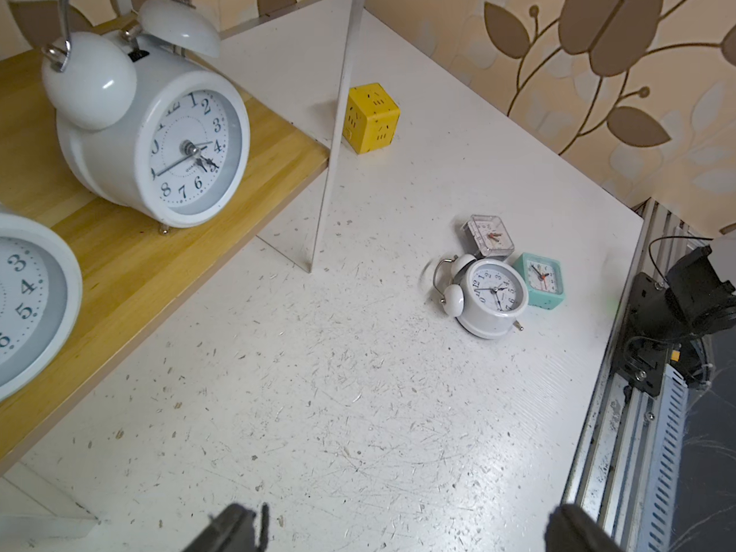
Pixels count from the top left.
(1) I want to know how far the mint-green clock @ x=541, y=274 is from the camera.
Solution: 51.3 centimetres
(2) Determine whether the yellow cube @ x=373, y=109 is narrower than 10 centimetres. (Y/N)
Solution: Y
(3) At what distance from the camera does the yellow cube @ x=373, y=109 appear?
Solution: 50.9 centimetres
